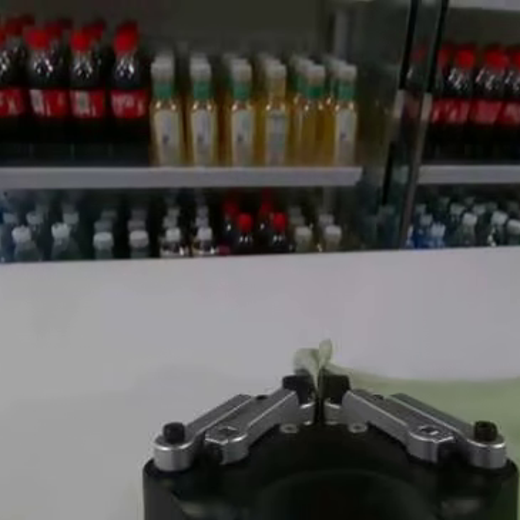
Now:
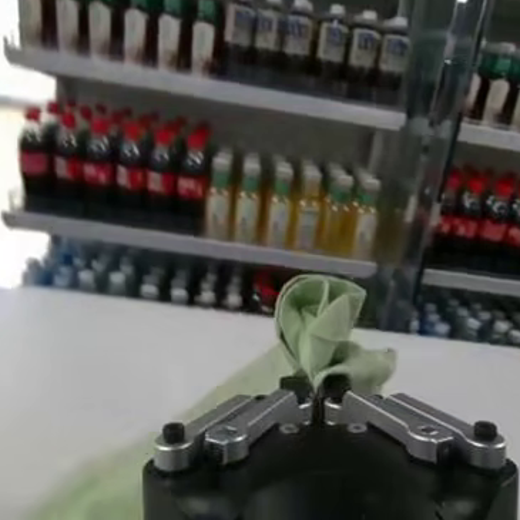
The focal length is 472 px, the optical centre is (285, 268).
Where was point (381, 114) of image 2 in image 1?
out of view
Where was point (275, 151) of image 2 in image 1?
[224, 46]
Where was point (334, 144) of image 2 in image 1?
[291, 30]
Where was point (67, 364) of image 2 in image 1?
[1, 383]
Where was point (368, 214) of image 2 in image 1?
[346, 110]
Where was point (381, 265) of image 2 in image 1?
[366, 169]
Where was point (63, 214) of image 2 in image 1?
out of view
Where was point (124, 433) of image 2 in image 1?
[110, 489]
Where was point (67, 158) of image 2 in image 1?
out of view
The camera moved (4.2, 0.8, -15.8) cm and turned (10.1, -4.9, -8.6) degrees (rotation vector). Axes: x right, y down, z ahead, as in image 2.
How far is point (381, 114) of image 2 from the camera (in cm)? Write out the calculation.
In image 1: out of view, so can't triangulate
Estimated depth ≈ 106.7 cm
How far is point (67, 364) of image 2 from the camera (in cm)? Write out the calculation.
In image 1: (1, 383)
Lens distortion: small
With the camera's turn undone = (1, 383) rotated by (-10.1, 4.9, 8.6) degrees = (21, 425)
Disparity in y = 425 - 364 = 61 px
Pixels from centre = 425 - 268 = 157 px
Depth = (focal length × move down - pixels from centre × move ahead) / disparity = (472 × 0.8 - 157 × (-15.8)) / 61 = (377.6 - (-2480.6)) / 61 = 2858.2 / 61 = 46.9 cm
